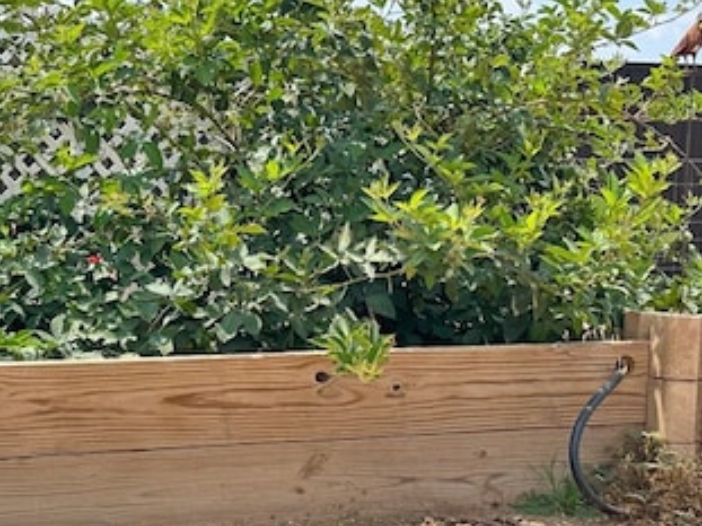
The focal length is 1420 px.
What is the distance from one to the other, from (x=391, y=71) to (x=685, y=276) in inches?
50.8

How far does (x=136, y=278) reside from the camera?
4124 millimetres

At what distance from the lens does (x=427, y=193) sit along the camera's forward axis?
14.0 ft

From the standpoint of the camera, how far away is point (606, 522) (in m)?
4.10

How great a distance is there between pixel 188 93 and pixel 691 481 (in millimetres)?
1945

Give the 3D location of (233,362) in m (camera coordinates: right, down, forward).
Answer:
(-0.31, 0.27, 3.81)

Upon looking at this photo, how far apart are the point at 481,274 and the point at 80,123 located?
140 centimetres

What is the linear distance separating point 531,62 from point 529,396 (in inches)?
51.1

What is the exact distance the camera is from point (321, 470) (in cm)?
393

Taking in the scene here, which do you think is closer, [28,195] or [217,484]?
[217,484]

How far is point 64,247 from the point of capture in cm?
429

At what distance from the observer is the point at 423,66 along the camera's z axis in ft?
15.3

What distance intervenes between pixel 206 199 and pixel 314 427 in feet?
2.35

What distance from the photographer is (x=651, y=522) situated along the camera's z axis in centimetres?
410

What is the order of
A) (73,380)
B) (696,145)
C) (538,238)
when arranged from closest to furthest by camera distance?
(73,380) → (538,238) → (696,145)

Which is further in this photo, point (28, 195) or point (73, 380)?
point (28, 195)

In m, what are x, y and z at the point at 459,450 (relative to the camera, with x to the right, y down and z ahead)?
(0.31, 0.54, 4.11)

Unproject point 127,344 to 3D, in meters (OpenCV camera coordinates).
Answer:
(-0.63, 0.23, 3.99)

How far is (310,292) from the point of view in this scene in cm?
399

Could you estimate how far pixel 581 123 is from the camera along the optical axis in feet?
16.3

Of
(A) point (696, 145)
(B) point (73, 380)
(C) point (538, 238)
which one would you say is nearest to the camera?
(B) point (73, 380)

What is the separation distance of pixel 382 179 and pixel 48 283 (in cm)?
105
